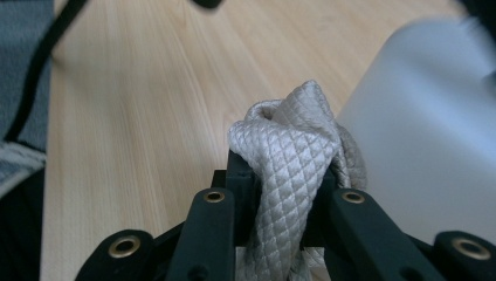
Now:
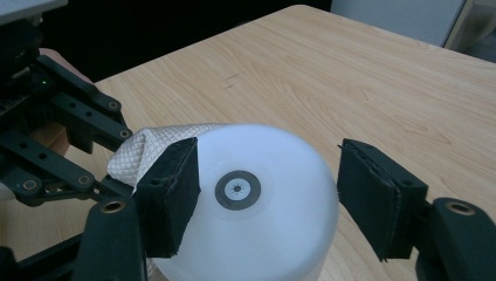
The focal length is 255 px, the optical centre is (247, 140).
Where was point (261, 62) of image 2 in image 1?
[359, 16]
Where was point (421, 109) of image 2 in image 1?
out of view
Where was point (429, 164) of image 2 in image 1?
out of view
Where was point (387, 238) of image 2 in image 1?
on the gripper
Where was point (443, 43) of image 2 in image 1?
out of view
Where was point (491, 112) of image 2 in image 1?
out of view
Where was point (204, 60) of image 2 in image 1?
out of view
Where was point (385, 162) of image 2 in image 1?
on the gripper
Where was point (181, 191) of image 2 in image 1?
on the gripper
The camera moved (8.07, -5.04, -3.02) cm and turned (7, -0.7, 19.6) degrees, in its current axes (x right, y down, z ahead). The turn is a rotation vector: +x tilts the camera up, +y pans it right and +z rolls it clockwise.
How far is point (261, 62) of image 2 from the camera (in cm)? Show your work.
Match in image 1: (359, 16)
Lens distortion: small
With the camera's turn undone = (359, 16) rotated by (-7, 0.7, -19.6) degrees = (316, 23)
Parallax in x = 316 - 261 = 55 px
Pixels from centre = 316 - 247 = 69 px
Depth = (focal length · move right - pixels from centre · move ahead) / parallax = (255 · 8.07 - 69 · (-3.02)) / 55 = (2057.85 - (-208.38)) / 55 = 2266.23 / 55 = 41.2 cm
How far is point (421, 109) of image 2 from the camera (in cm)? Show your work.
Match in image 1: out of view, so can't triangulate
Estimated depth ≈ 29.8 cm
